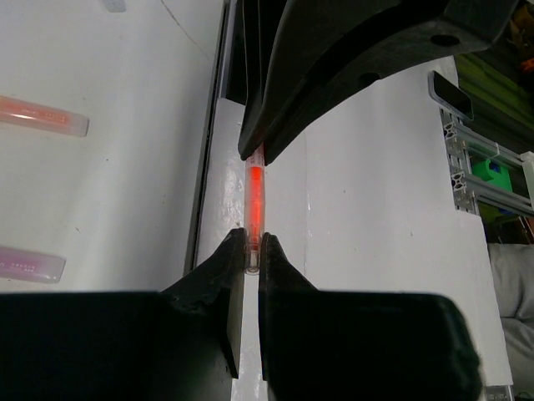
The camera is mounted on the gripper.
I need the distance between the fingertips and the orange pen near (254, 167).
1. 3.8 centimeters
2. 1.9 centimeters
3. 0.9 centimeters
Answer: 1
Which way is the pink-orange highlighter near (15, 112) from the gripper, left or right?
1. left
2. right
Answer: 1
How far must the end effector move forward until its tips are level with the pink-orange highlighter near (15, 112)?
1. 9.2 centimeters
2. 17.9 centimeters
Answer: 2
